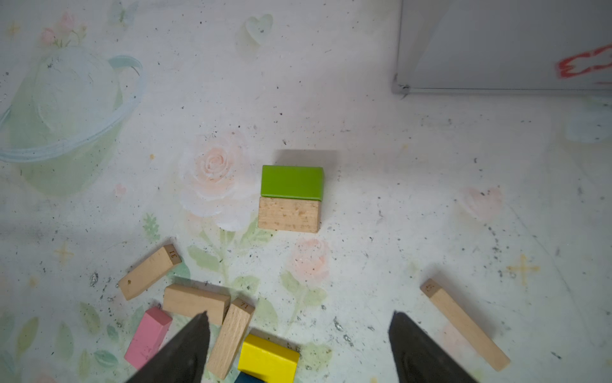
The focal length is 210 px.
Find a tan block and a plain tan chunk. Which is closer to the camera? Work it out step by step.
Tan block: at (290, 214), depth ~ 20.8 cm
Plain tan chunk: at (147, 273), depth ~ 25.0 cm
Comparison: 20.8 < 25.0
Answer: tan block
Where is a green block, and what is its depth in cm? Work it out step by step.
Location: (296, 182)
Edges: (262, 179), (323, 184)
Apparent span = sqrt((323 - 262)**2 + (184 - 179)**2) = 61 px
Actual span ~ 6.1 cm
Distance = focal length * actual span / apparent span = 210 * 6.1 / 61 = 21.0 cm
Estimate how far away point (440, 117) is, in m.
0.215
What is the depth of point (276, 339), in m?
0.237
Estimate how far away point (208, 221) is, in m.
0.255
